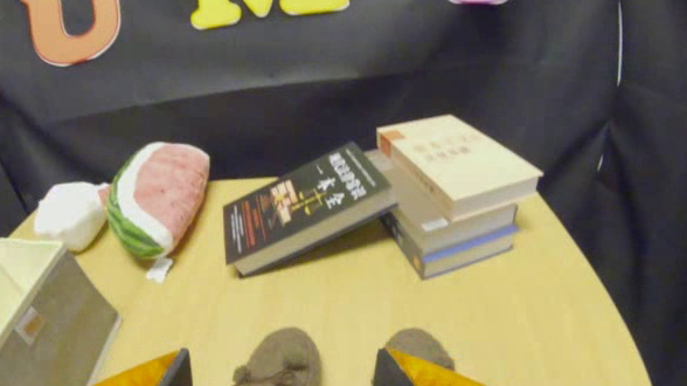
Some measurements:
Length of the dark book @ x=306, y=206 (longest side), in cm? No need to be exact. Maybe 27 cm.
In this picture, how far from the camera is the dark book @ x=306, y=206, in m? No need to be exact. It's 0.55 m away.
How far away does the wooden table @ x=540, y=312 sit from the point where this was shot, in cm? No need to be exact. Maybe 37 cm.
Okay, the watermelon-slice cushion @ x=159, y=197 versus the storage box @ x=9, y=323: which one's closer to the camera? The closer one is the storage box.
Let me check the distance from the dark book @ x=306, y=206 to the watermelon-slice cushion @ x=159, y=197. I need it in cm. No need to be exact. That's roughly 24 cm.
